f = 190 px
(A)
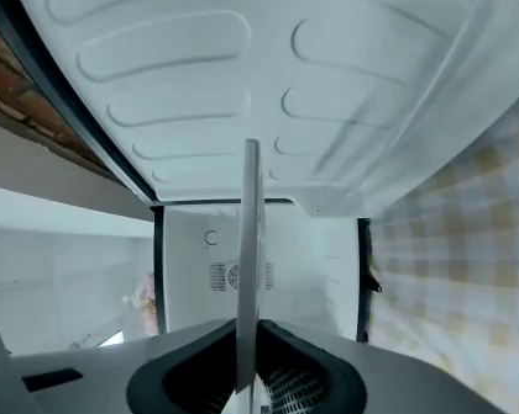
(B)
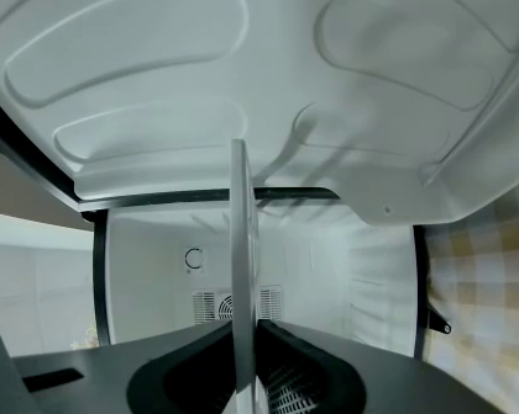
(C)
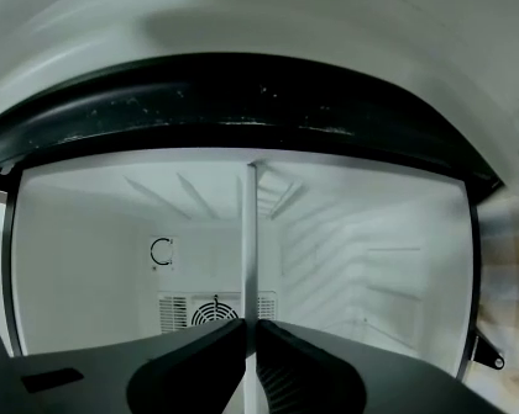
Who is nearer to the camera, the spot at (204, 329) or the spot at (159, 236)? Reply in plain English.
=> The spot at (204, 329) and the spot at (159, 236) differ in depth, and the closer of them is the spot at (204, 329).
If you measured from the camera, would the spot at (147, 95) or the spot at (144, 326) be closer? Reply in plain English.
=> Between the spot at (147, 95) and the spot at (144, 326), the one closer to the camera is the spot at (147, 95).
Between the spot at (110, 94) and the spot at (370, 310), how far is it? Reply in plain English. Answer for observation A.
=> From the spot at (370, 310) to the spot at (110, 94) it is 551 mm.
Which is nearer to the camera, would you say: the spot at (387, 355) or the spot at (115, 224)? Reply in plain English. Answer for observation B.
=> In the depth comparison of the spot at (387, 355) and the spot at (115, 224), the closer one is the spot at (387, 355).
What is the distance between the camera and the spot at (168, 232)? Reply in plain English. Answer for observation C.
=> The z-distance from the camera to the spot at (168, 232) is 262 mm.
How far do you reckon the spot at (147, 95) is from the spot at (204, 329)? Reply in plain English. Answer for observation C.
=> Going straight from the spot at (147, 95) to the spot at (204, 329) covers 117 mm.
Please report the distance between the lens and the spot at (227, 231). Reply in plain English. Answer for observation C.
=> The camera sees the spot at (227, 231) at a depth of 269 mm.
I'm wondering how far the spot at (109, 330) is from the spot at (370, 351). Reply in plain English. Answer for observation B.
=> distance from the spot at (370, 351) to the spot at (109, 330) is roughly 266 mm
